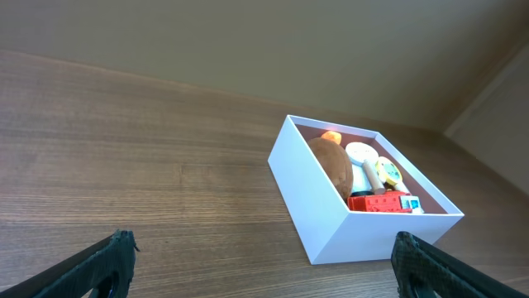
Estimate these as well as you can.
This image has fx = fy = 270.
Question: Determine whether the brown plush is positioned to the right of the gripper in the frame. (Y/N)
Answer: Y

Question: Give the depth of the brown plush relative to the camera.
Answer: 37.1 cm

